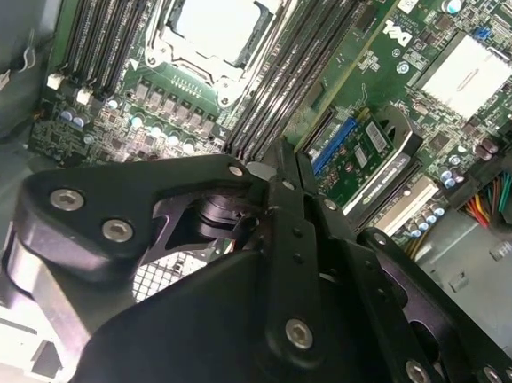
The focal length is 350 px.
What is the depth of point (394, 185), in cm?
27.8
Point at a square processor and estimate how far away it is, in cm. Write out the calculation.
Location: (466, 74)
Edges: (438, 56), (489, 98)
Size in pixels = √((489 - 438)² + (98 - 56)²) = 66 px
True size ≈ 4.5 cm
Depth = focal length · true size / size in pixels = 350 · 4.5 / 66 = 23.9 cm
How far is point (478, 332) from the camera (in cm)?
9.6
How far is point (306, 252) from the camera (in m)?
0.09
